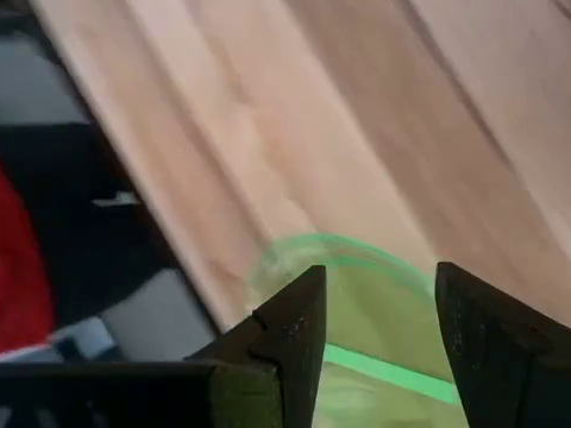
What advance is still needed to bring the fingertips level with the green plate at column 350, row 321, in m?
0.069 meters
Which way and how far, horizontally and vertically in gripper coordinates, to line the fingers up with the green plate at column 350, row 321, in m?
0.008 meters left, 0.064 meters down
